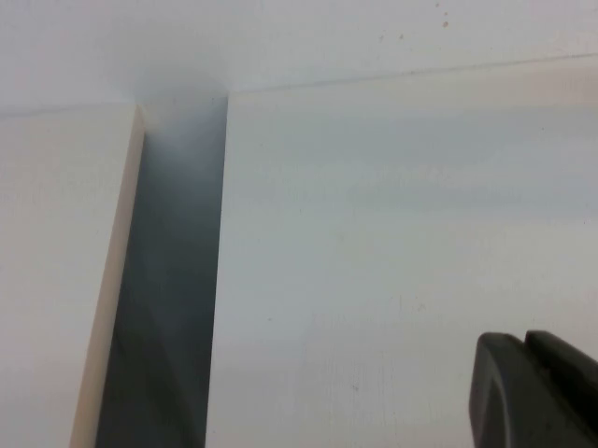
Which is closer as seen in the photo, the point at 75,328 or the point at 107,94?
the point at 75,328

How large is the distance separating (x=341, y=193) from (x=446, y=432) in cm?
22.5

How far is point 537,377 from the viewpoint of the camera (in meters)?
0.091

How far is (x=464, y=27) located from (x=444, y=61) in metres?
0.039

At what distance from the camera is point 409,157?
1.667ft

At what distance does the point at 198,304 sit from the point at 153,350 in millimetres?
134

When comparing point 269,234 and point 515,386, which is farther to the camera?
point 269,234

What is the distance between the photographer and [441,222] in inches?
17.10

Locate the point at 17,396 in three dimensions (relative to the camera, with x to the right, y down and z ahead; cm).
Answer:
(-17.0, 10.1, 34.9)

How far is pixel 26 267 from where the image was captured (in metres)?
0.444

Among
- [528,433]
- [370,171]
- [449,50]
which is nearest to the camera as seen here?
[528,433]

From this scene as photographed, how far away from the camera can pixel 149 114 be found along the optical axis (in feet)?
2.159

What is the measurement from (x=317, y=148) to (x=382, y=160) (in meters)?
0.065

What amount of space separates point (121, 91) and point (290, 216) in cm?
30.3

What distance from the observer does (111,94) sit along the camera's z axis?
25.32 inches

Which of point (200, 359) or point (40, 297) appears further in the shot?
point (200, 359)

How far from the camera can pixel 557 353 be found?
0.325 feet

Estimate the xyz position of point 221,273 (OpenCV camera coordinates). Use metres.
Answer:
(-0.054, 0.031, 0.410)

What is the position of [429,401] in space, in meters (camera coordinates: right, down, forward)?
(0.075, 0.096, 0.320)

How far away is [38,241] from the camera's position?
469 mm

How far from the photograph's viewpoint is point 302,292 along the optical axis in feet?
1.283

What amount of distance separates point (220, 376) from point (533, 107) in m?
0.409

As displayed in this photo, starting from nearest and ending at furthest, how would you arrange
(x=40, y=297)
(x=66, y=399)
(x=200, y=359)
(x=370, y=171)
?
(x=66, y=399), (x=40, y=297), (x=370, y=171), (x=200, y=359)
